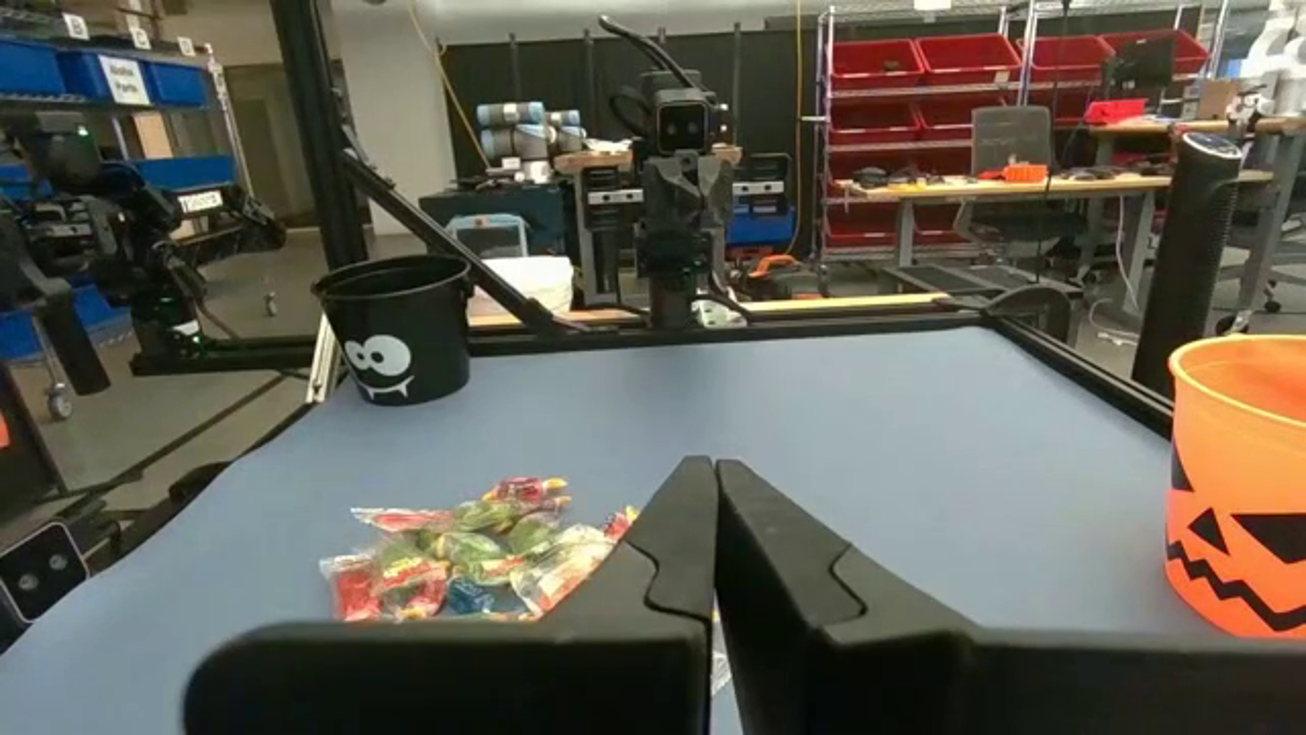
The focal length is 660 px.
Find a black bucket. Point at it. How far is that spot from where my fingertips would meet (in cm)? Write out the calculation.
Where the fingertips would meet: pixel (721, 484), depth ≈ 10.9 cm
Black bucket: pixel (392, 299), depth ≈ 58.7 cm
Forward = object depth - fingertip depth = 58.7 - 10.9 = 47.8 cm
Right of the fingertips ≈ -24.6 cm
Down from the fingertips ≈ -8.3 cm
Total distance = √(forward² + right² + down²) = √(47.8² + (-24.6)² + (-8.3)²) = 54.4 cm
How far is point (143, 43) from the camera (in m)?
3.550
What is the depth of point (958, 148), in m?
3.933
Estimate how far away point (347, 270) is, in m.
0.677
